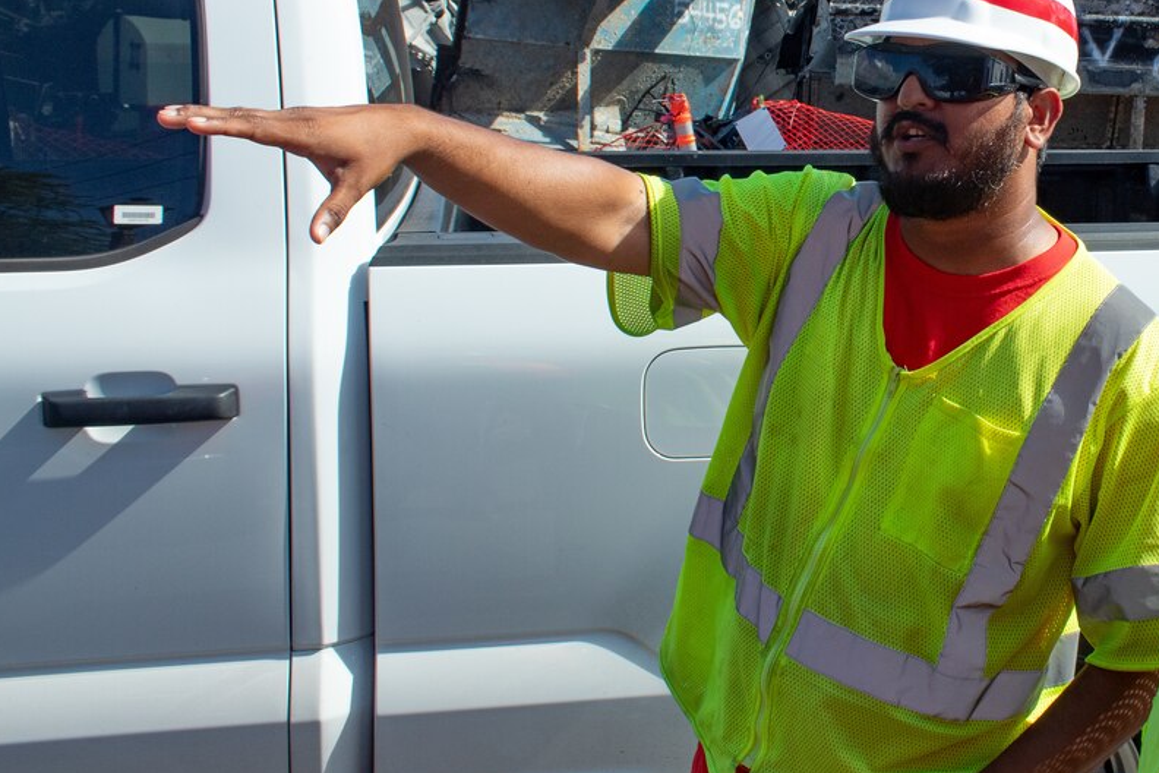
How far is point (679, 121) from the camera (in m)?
7.805
